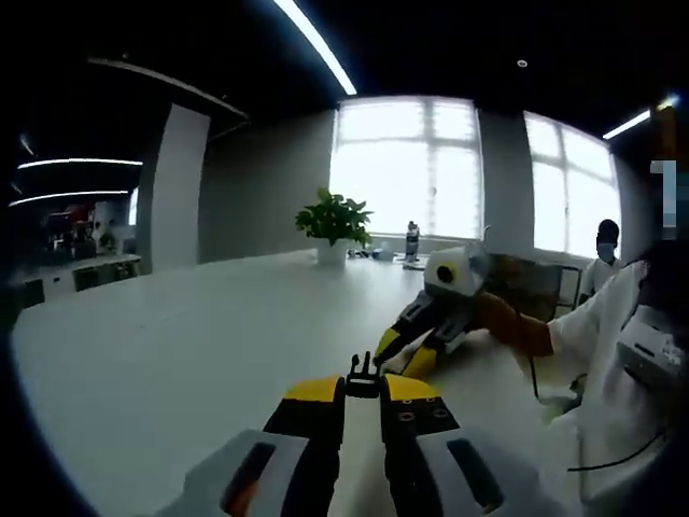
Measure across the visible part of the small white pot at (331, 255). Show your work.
Physical size ~ 13.0 cm
Opposite edges: (318, 253), (346, 253)
Size in the image = 346 - 318 = 28 px
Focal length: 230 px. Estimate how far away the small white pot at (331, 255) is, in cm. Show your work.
Depth = focal length * physical size / size in the image = 230 * 13.0 / 28 = 106.8 cm
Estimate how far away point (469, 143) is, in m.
2.031
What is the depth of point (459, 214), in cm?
221.0
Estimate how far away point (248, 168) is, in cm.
273.2
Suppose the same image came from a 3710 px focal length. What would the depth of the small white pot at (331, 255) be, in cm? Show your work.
Depth = focal length * physical size / size in the image = 3710 * 13.0 / 28 = 1722.5 cm
